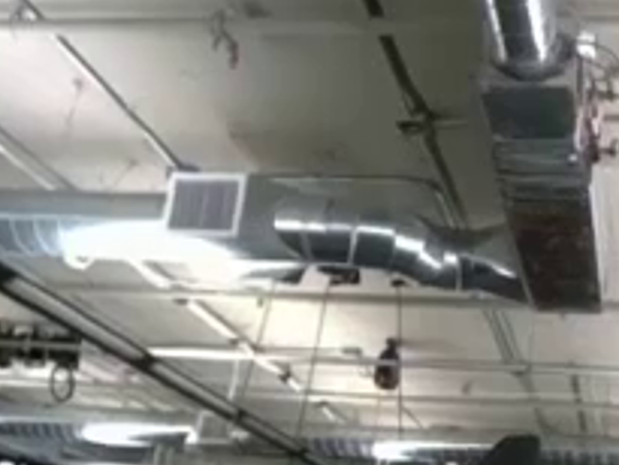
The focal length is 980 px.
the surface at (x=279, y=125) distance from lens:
3.19 m
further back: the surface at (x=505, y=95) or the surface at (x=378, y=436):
the surface at (x=378, y=436)
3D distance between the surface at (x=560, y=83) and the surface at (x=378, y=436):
3.08 m
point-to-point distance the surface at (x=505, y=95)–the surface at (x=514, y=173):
0.35 m
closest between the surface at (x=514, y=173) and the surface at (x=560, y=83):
the surface at (x=560, y=83)
